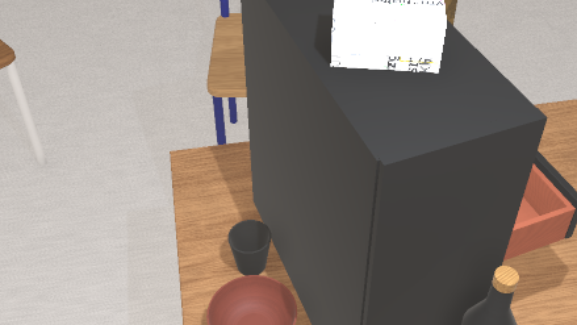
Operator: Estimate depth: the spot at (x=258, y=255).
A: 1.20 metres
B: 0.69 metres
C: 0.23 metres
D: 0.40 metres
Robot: A
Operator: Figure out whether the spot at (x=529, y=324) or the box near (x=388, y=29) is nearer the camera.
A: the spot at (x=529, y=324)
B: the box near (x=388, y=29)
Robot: B
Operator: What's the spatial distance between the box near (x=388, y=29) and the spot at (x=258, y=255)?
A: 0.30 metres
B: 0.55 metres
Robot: B
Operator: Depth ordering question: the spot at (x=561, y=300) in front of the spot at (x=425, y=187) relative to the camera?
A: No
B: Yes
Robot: A
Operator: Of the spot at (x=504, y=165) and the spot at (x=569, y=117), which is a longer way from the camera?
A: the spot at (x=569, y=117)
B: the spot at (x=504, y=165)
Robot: A
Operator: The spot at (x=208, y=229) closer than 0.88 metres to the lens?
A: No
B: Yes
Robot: A
